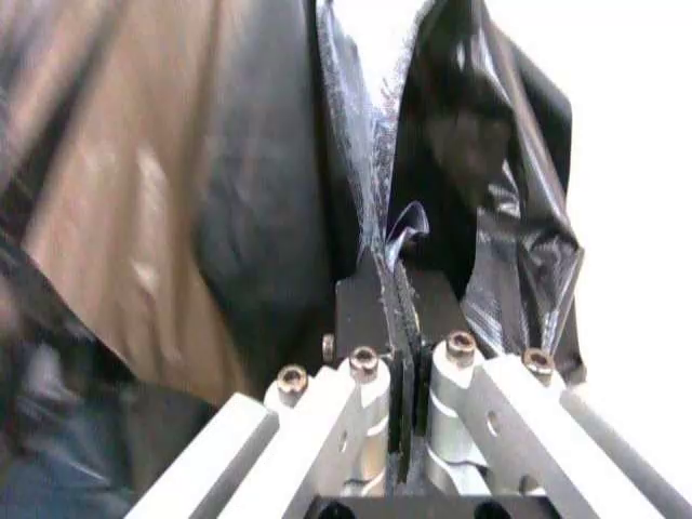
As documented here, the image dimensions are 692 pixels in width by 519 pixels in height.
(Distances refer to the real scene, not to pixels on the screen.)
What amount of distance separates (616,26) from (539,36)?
0.123ft

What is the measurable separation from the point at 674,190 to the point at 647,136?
0.030m

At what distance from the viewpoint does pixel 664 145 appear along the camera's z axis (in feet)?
0.654

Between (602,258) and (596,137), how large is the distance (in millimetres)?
63

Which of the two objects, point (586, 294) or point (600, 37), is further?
point (586, 294)

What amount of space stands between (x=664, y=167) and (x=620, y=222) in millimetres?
31

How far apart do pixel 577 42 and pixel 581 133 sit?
0.040 m

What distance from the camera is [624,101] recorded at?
199mm

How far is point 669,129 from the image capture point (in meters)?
0.196

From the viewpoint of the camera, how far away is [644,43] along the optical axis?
0.614 ft

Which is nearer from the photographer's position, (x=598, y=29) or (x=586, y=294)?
(x=598, y=29)

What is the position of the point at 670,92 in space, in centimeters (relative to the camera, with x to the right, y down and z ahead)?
(17.9, -7.0, 19.0)

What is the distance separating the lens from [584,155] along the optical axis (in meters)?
0.216

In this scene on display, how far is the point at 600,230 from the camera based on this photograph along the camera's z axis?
0.228 m

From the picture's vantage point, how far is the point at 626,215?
0.219m

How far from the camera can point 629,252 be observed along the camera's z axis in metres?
0.226

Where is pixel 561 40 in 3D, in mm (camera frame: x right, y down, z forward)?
(126, -96, 200)

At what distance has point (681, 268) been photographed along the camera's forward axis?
0.715 feet

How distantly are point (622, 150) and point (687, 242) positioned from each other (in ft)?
0.195

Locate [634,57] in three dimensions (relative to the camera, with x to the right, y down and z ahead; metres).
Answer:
(0.160, -0.084, 0.191)
